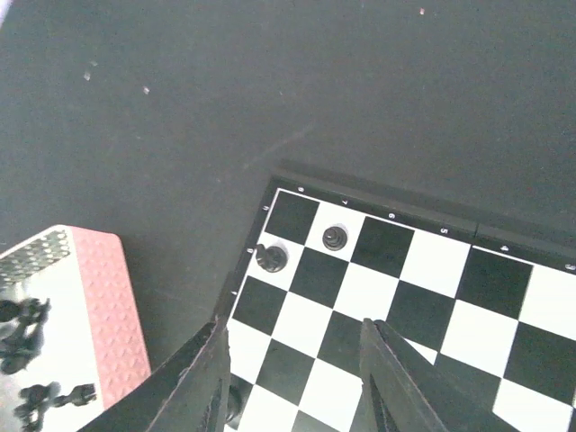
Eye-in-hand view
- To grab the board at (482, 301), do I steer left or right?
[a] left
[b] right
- [b] right
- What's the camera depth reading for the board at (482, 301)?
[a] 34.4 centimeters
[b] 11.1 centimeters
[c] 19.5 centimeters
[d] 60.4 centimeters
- [c] 19.5 centimeters
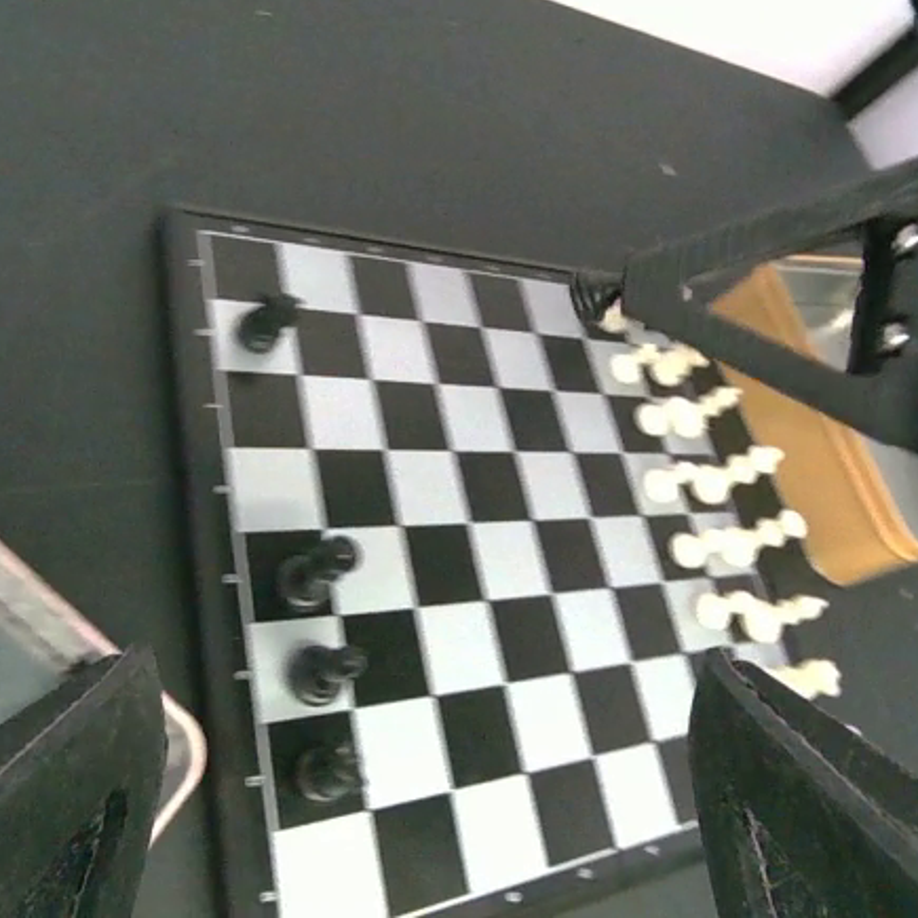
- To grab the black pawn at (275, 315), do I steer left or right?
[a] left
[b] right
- [a] left
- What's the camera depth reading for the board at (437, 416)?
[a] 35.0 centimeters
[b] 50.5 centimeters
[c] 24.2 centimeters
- [a] 35.0 centimeters
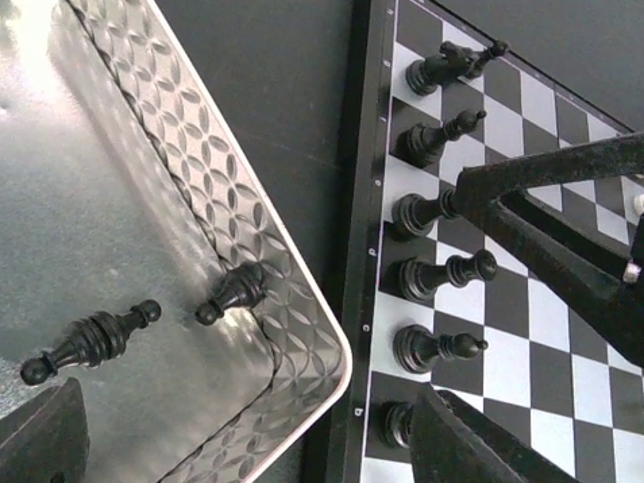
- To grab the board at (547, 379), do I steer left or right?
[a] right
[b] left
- [a] right
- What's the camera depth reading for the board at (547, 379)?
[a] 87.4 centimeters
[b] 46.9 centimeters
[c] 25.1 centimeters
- [c] 25.1 centimeters
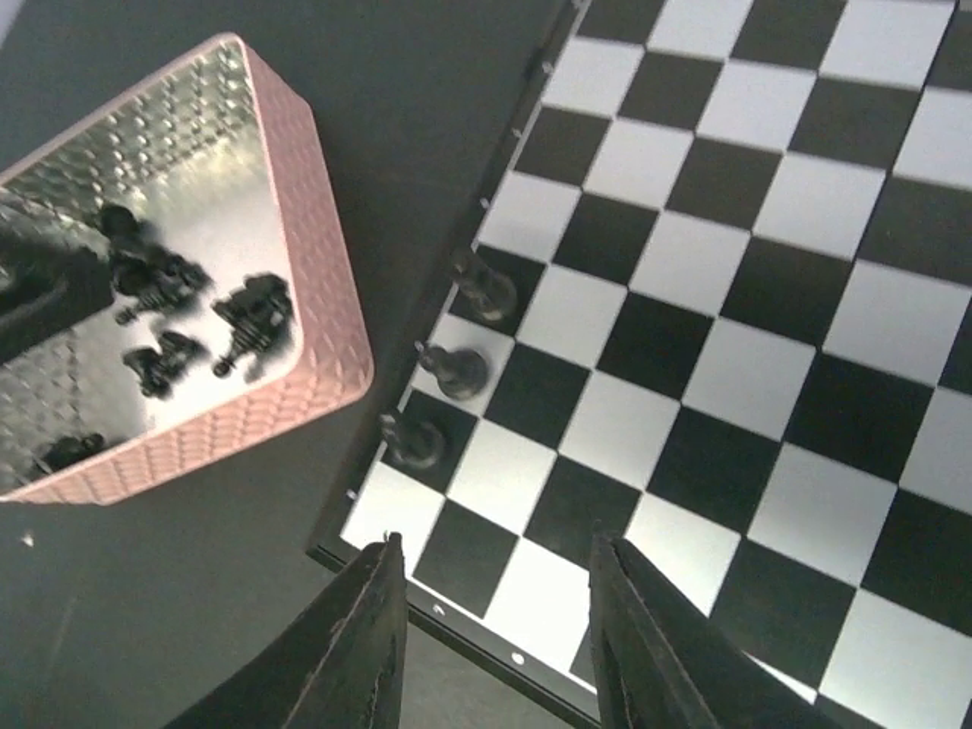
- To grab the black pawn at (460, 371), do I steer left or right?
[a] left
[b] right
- [a] left
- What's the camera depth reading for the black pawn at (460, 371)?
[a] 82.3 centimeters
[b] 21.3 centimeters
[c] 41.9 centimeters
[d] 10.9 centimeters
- [b] 21.3 centimeters
